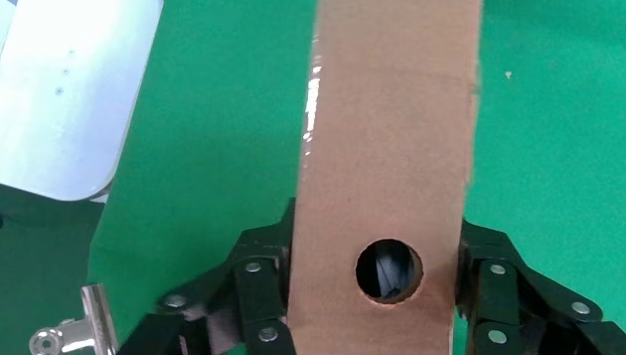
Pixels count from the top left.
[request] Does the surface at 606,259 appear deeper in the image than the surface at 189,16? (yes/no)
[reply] no
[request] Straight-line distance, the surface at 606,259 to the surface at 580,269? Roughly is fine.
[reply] 2 cm
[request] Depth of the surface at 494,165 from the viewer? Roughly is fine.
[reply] 33 cm
